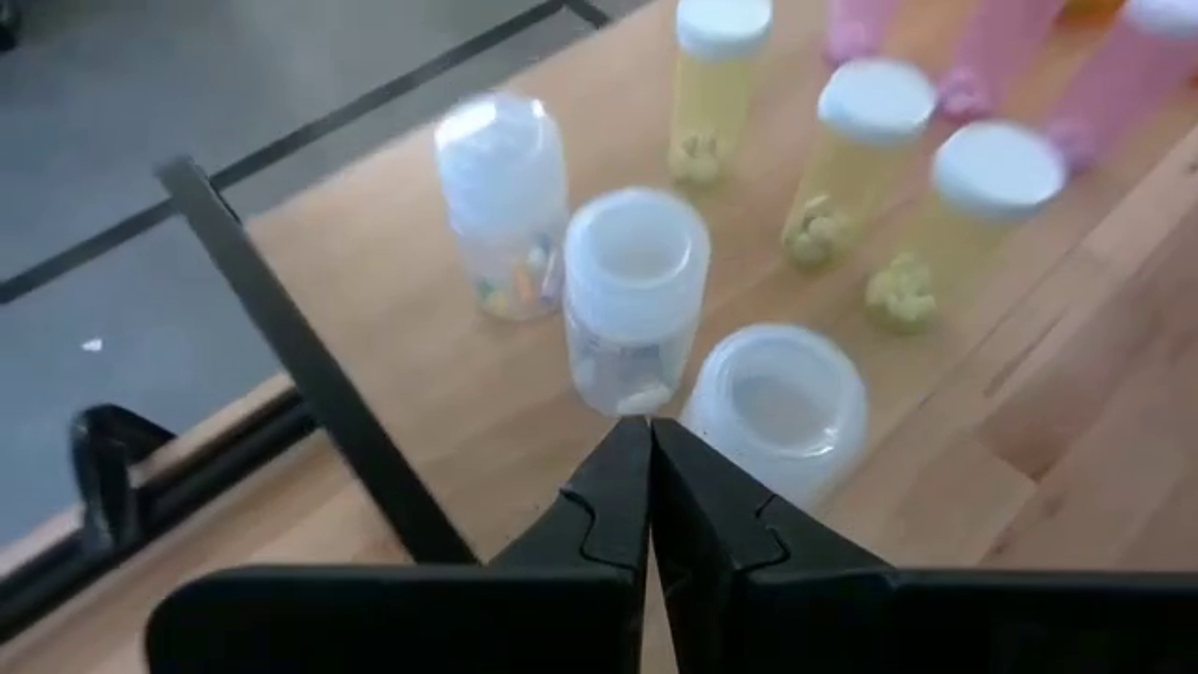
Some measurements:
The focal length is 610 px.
1. Whats the length of the pale yellow bottle @ (875, 109)
Measure in inches. Leave out the unit.
2.5
2. How wide should I open the fingers to get around the white cap @ (1000, 171)? Measure in inches. Leave out the unit.
1.0
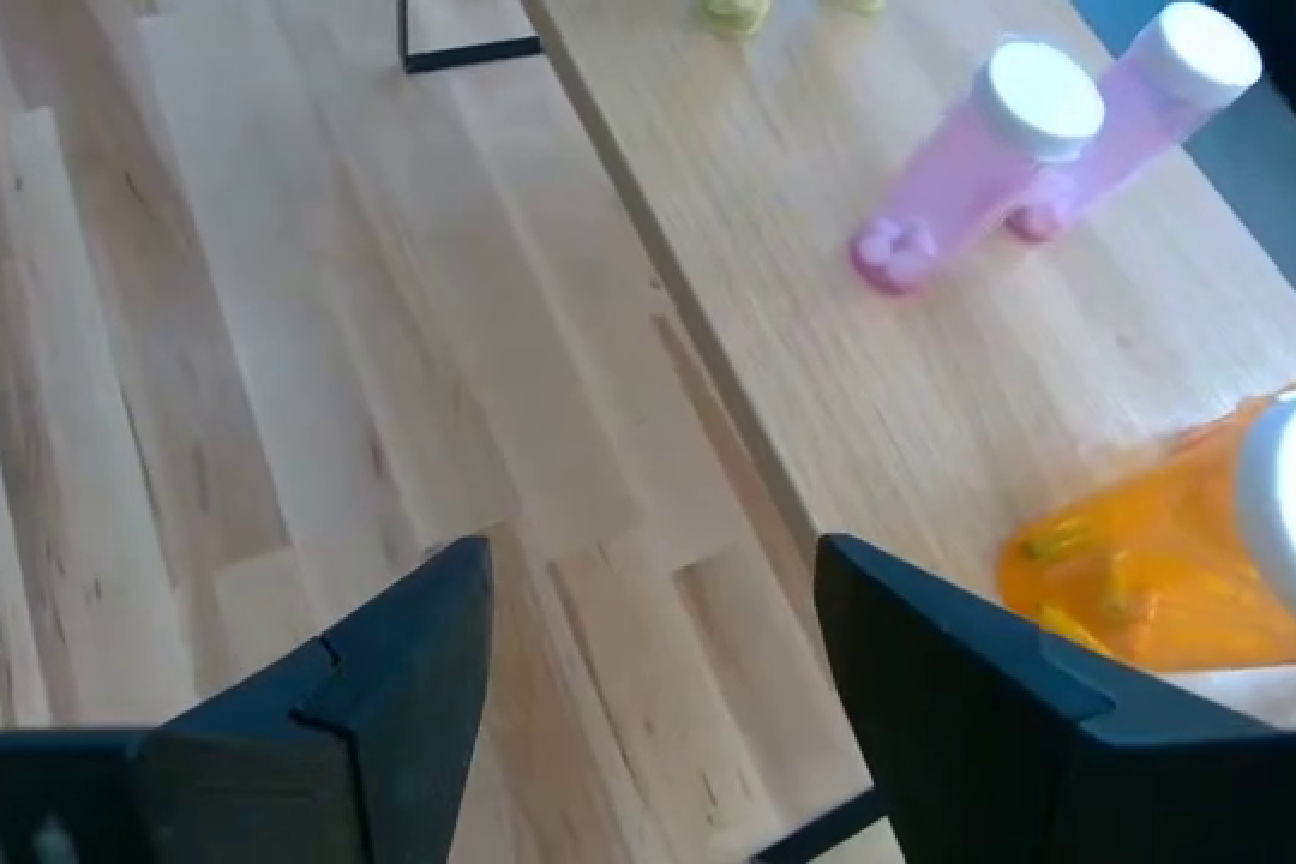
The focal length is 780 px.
3. How wide should I open the fingers to get around the white-capped pink bottle @ (1023, 121)? Measure in inches. Leave out the unit.
1.0
